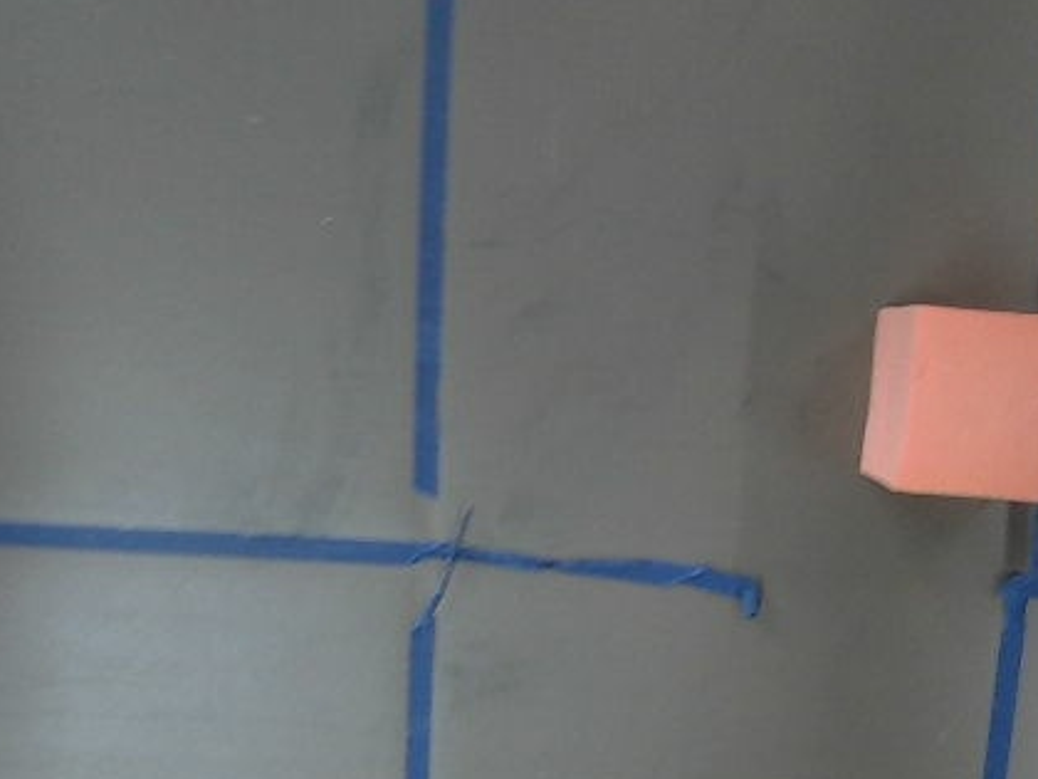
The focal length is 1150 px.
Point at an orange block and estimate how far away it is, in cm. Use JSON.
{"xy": [974, 387], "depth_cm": 38.4}
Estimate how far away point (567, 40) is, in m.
0.42
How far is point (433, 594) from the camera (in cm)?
45.7
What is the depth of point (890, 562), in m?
0.46
